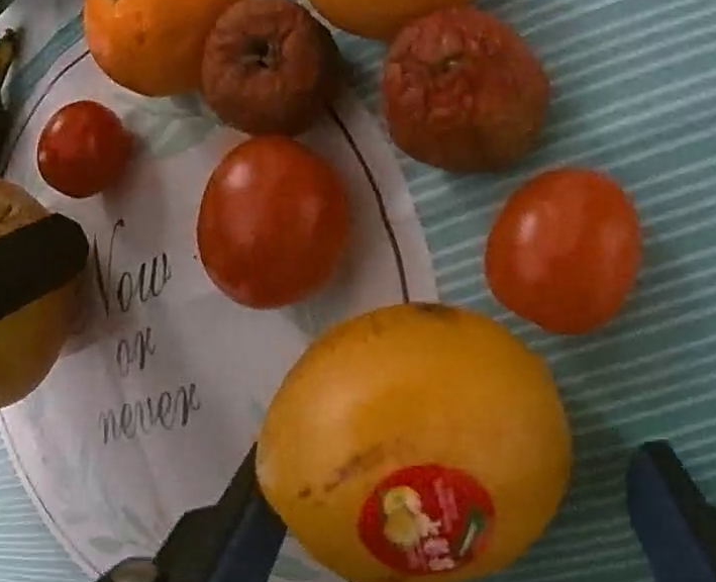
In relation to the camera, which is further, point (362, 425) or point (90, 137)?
point (90, 137)

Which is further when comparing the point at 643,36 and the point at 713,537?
the point at 643,36

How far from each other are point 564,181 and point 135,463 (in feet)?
0.507

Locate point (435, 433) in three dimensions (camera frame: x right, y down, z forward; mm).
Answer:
(11, 20, 86)

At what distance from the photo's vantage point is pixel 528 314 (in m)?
0.103

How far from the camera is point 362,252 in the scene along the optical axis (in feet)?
0.457

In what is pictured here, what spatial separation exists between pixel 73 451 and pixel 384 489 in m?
0.160

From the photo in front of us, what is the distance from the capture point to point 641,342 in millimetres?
112

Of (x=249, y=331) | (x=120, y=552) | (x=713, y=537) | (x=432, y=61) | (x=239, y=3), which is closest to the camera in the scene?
(x=713, y=537)

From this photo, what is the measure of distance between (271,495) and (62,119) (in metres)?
0.122

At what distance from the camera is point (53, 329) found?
0.530 feet

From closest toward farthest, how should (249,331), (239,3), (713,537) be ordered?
(713,537) → (239,3) → (249,331)

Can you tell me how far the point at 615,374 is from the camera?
0.115 meters

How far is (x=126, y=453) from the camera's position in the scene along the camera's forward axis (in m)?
0.186

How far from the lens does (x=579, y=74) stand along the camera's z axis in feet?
0.373

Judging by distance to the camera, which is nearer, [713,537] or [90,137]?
[713,537]

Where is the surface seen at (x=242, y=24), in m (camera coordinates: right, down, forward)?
(-0.026, -0.055, 0.120)

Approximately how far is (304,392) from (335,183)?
0.048 metres

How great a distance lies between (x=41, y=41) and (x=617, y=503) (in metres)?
0.236

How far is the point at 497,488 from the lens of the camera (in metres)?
0.086

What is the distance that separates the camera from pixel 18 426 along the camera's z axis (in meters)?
0.218

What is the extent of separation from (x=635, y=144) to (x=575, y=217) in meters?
0.028

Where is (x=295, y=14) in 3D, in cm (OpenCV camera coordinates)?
(-1.5, -5.7, 11.8)
